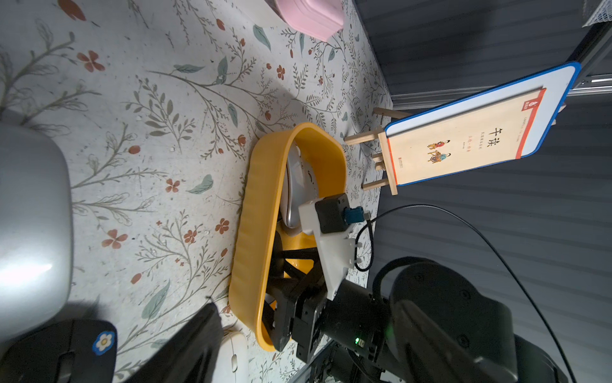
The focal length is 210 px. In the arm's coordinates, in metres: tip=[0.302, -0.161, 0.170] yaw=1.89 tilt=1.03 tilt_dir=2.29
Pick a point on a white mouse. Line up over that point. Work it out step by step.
White mouse: pixel (232, 358)
Where the gripper would land: (150, 242)
Gap right in the image ~ 0.063 m
Gap up in the image ~ -0.143 m
Image right, in the arm's axes = (cos(yaw), sin(yaw)) = (cos(1.89), sin(1.89)) = (-0.314, 0.949)
Image up, in the arm's axes = (-sin(yaw), cos(yaw)) = (-0.949, -0.314)
Move = gap right * image right + gap up * image up = 0.063 * (-0.314, 0.949) + (-0.143) * (-0.949, -0.314) = (0.116, 0.105) m
Target = tip + move = (0.302, -0.161) + (0.116, 0.105) = (0.418, -0.056) m
Length of the move = sqrt(0.116**2 + 0.105**2) = 0.156 m
Lined up before the move (within 0.02 m)? 0.156 >= 0.02, so no
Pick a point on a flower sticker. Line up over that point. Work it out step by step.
Flower sticker: pixel (105, 341)
Where the gripper would land: (150, 242)
Gap right in the image ~ -0.037 m
Gap up in the image ~ -0.052 m
Image right, in the arm's axes = (cos(yaw), sin(yaw)) = (cos(1.89), sin(1.89)) = (-0.314, 0.949)
Image up, in the arm's axes = (-sin(yaw), cos(yaw)) = (-0.949, -0.314)
Move = gap right * image right + gap up * image up = -0.037 * (-0.314, 0.949) + (-0.052) * (-0.949, -0.314) = (0.061, -0.019) m
Target = tip + move = (0.302, -0.161) + (0.061, -0.019) = (0.363, -0.180) m
Length of the move = sqrt(0.061**2 + (-0.019)**2) = 0.064 m
Lined up before the move (within 0.02 m)? 0.064 >= 0.02, so no
